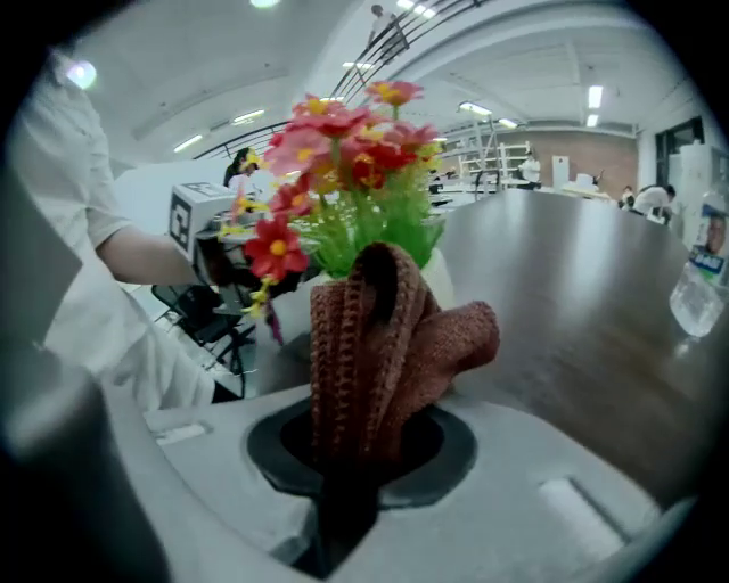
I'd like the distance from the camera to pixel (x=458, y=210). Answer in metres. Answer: 0.516 metres
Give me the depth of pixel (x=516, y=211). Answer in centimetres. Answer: 40.7 centimetres
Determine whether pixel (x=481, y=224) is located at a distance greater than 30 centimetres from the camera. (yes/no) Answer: yes
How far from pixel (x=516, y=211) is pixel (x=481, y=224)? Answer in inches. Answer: 7.2 inches
